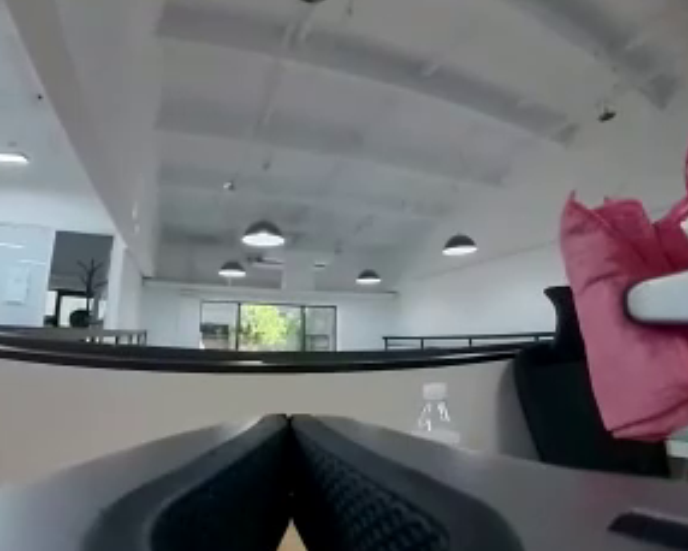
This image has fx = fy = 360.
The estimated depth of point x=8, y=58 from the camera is seven feet.
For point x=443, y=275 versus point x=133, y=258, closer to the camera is point x=133, y=258.
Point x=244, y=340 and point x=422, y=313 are ten feet apart.
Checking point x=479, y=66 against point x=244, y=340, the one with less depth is point x=479, y=66.
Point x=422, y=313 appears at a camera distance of twenty feet.
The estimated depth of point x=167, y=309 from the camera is eighteen feet.
